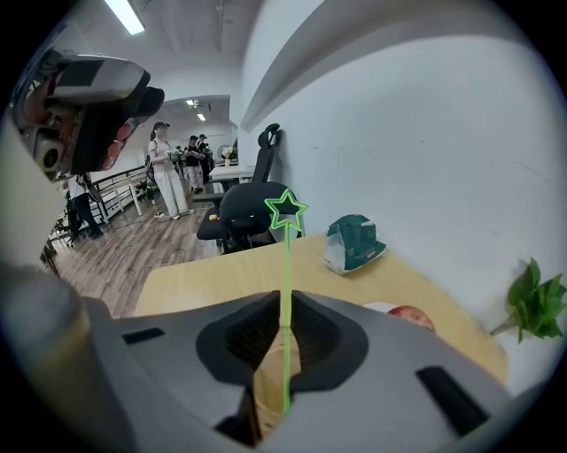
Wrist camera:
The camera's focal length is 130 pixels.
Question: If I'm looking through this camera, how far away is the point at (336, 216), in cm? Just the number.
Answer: 54.3

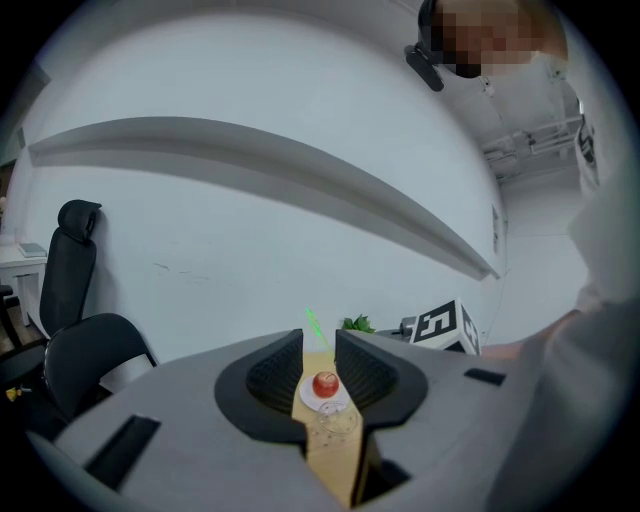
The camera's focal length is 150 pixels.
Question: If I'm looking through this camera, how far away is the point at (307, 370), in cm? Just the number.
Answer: 49.8

